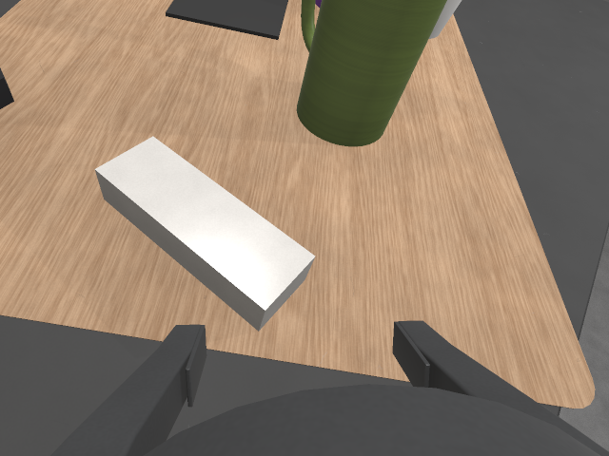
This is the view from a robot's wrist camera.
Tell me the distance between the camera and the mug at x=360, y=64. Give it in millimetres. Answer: About 223 millimeters.
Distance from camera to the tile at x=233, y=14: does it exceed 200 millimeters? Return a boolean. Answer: true
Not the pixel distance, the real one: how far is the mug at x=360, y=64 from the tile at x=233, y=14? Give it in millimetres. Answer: About 181 millimeters.
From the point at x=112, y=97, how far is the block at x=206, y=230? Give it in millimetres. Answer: I get 143 millimeters.
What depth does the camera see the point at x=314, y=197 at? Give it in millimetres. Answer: I'd say 235 millimeters.
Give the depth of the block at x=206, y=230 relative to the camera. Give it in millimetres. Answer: Looks like 176 millimeters.
